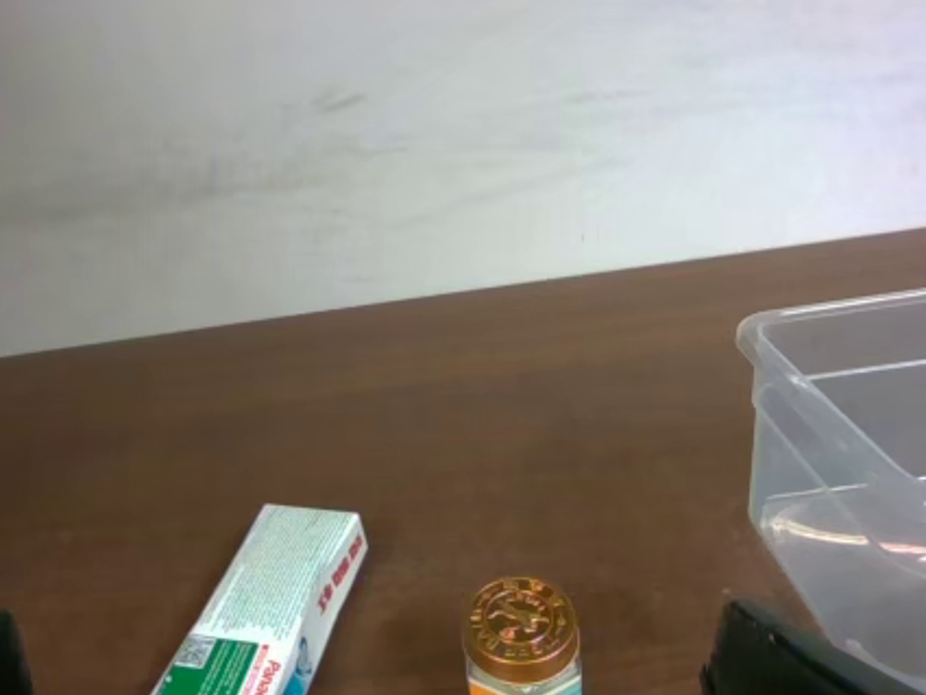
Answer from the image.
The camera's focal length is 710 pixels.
In this image, the small gold-lidded jar sits on the gripper's right.
Counting only the direction the gripper points, the small gold-lidded jar is ahead of the jaw tips by 4.3 inches.
